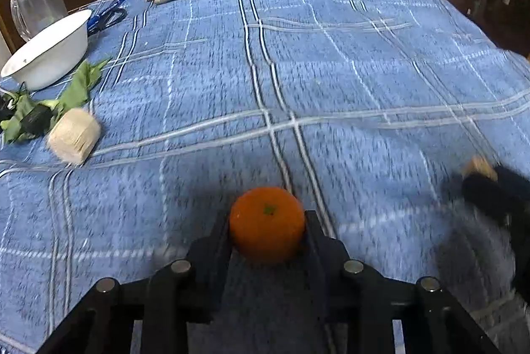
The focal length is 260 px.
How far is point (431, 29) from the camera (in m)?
0.263
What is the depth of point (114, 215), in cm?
13.0
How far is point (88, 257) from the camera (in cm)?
11.4
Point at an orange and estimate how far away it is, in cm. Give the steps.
Position in the image: (266, 218)
Endpoints: (267, 187), (267, 263)
Size in the image = 263 - 187 = 76 px
True size ≈ 3.3 cm
Distance = focal length * true size / size in the image = 260 * 3.3 / 76 = 11.3 cm
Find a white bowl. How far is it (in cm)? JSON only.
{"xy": [54, 52], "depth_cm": 20.3}
